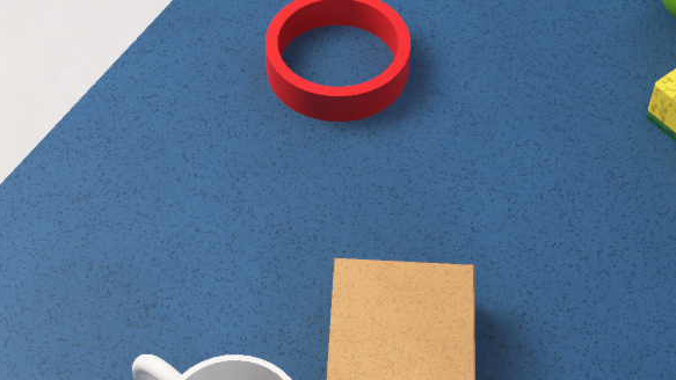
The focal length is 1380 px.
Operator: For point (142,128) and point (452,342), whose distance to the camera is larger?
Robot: point (142,128)
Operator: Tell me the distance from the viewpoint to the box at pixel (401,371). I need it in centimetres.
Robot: 70.5cm
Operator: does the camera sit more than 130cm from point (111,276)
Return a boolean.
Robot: false
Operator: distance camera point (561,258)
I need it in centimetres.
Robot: 79.5cm
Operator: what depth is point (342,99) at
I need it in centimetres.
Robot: 83.9cm
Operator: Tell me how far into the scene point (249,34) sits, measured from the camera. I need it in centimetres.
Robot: 90.1cm
